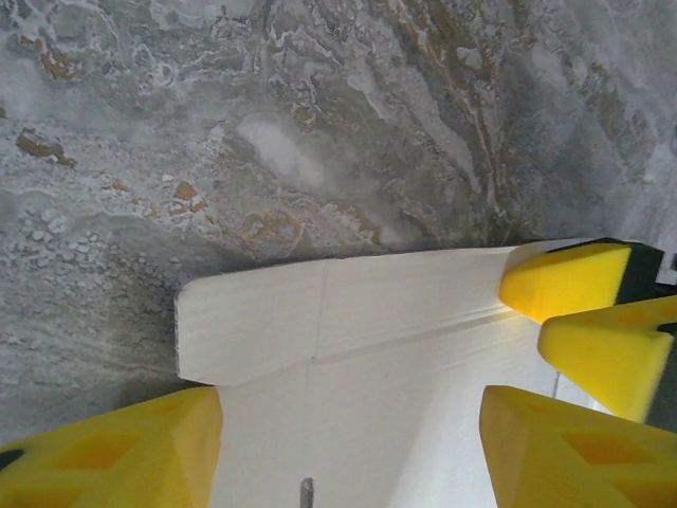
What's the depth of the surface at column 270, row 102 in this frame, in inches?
The depth is 5.0 inches.
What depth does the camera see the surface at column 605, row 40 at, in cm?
23.6 centimeters from the camera.
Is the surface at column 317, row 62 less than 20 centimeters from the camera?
Yes.
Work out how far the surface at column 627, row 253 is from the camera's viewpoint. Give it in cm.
Approximately 20.0 centimeters.
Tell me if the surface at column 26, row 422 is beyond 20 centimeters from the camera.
No.
